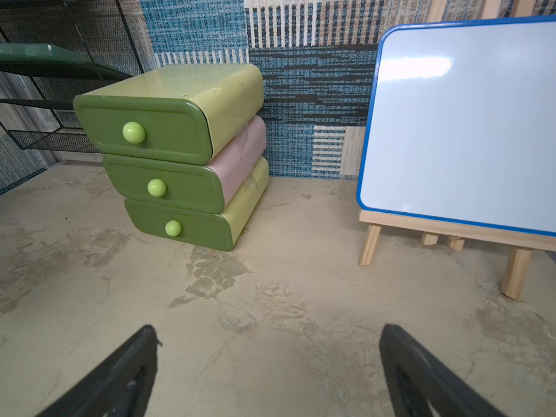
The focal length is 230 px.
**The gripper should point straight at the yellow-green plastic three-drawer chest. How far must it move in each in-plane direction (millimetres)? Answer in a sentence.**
To aim the arm at the yellow-green plastic three-drawer chest, jog it 111 mm left and 41 mm up.

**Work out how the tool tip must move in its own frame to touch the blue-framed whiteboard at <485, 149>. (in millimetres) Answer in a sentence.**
My fingers reach the blue-framed whiteboard once I move 250 mm right, 21 mm up and 211 mm forward.

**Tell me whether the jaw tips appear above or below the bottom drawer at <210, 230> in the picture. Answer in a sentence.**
The jaw tips appear below the bottom drawer at <210, 230> in the picture.

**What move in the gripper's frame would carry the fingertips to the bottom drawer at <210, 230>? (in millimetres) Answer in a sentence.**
The fingertips will meet the bottom drawer at <210, 230> after a gripper-frame move of 97 mm left, 109 mm down and 252 mm forward.

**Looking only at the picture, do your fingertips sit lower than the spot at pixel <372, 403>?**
No.

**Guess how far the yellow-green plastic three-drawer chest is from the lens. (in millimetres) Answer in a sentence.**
The distance between the camera and the yellow-green plastic three-drawer chest comes out to 276 mm.

